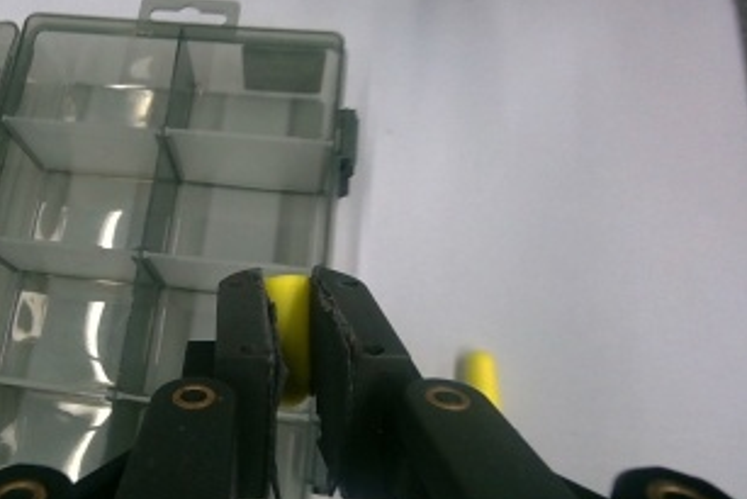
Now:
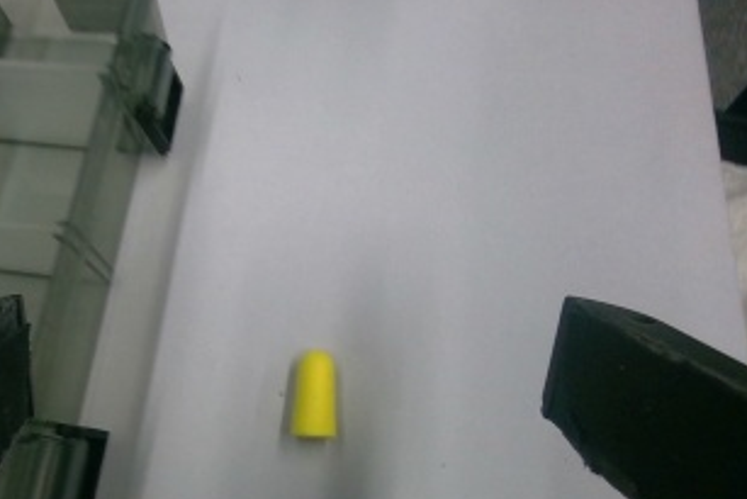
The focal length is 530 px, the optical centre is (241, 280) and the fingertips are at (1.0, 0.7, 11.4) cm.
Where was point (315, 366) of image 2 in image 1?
[483, 362]
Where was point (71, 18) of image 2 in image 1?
[251, 80]
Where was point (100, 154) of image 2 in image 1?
[330, 208]
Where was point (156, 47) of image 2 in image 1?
[355, 118]
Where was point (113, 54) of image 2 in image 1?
[331, 128]
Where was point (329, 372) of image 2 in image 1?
[493, 367]
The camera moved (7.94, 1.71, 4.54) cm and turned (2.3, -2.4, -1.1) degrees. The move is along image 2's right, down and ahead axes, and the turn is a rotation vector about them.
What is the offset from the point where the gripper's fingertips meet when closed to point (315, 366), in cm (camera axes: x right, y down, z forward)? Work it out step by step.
Same point in image 1: (483, 362)
Lens distortion: small
Without the rotation = (483, 362) rotated by (-2.3, 2.4, 1.1) degrees = (510, 391)
Parallax in x = 510 - 315 = 195 px
Pixels from centre = 510 - 241 = 269 px
Depth = (focal length * move right - pixels from centre * move ahead) / parallax = (530 * 7.94 - 269 * 4.54) / 195 = (4208.2 - 1221.26) / 195 = 2986.94 / 195 = 15.3 cm
Right of the camera = (x - centre x) * depth / focal length = (315 - 241) * 15.3 / 530 = 2.1 cm
Down from the camera = (y - centre y) * depth / focal length = (366 - 280) * 15.3 / 530 = 2.5 cm
From the fingertips = (right, down, depth) - fingertips = (2.1, 2.5, 15.3) - (1.0, 0.7, 11.4) = (1.1, 1.8, 3.9) cm
Would the fingertips close on that exact spot? no
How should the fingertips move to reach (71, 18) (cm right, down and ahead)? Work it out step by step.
Same point in image 1: (251, 80)
Lens distortion: small
Without the rotation = (251, 80) rotated by (-2.3, 2.4, 1.1) degrees = (277, 104)
Parallax in x = 277 - 71 = 206 px
Pixels from centre = 277 - 241 = 36 px
Depth = (focal length * move right - pixels from centre * move ahead) / parallax = (530 * 7.94 - 36 * 4.54) / 206 = (4208.2 - 163.44) / 206 = 4044.76 / 206 = 19.6 cm
Right of the camera = (x - centre x) * depth / focal length = (71 - 241) * 19.6 / 530 = -6.3 cm
Down from the camera = (y - centre y) * depth / focal length = (18 - 280) * 19.6 / 530 = -9.7 cm
From the fingertips = (right, down, depth) - fingertips = (-6.3, -9.7, 19.6) - (1.0, 0.7, 11.4) = (-7.3, -10.4, 8.2) cm
Would the fingertips close on that exact spot? no
